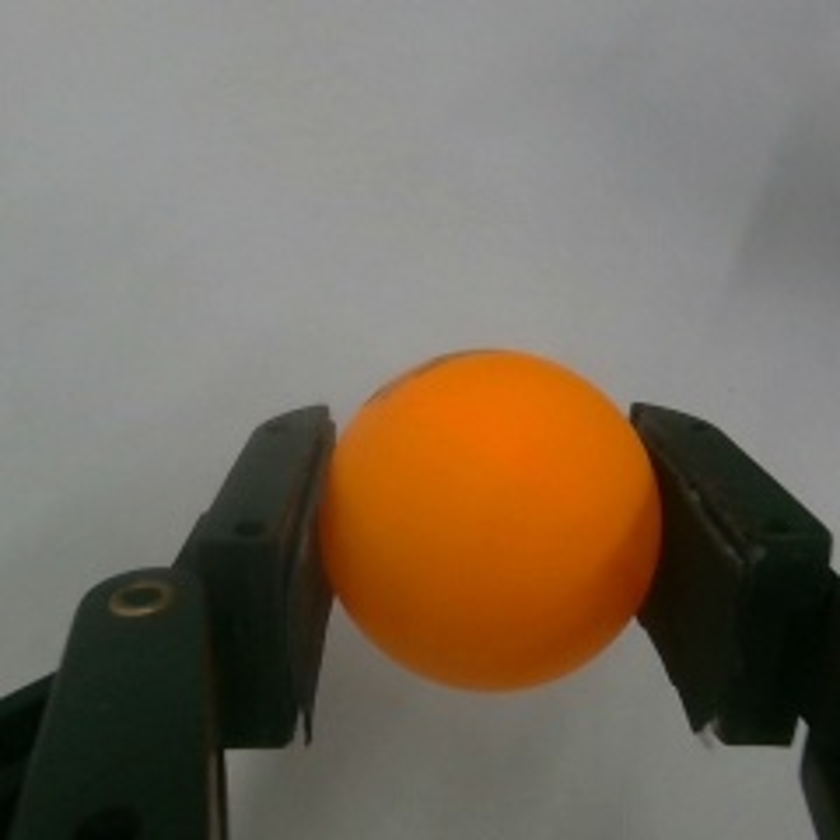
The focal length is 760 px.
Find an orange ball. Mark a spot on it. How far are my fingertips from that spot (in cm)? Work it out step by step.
Where the fingertips would meet: pixel (471, 470), depth ≈ 11.4 cm
Orange ball: pixel (491, 523), depth ≈ 6.9 cm
Ahead = object depth - fingertip depth = 6.9 - 11.4 = -4.5 cm
Right of the fingertips ≈ -0.2 cm
Down from the fingertips ≈ 0.2 cm
Straight-line distance = √(ahead² + right² + down²) = √((-4.5)² + (-0.2)² + 0.2²) = 4.5 cm
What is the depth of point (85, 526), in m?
0.140
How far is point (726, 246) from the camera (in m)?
0.226
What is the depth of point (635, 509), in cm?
7.4
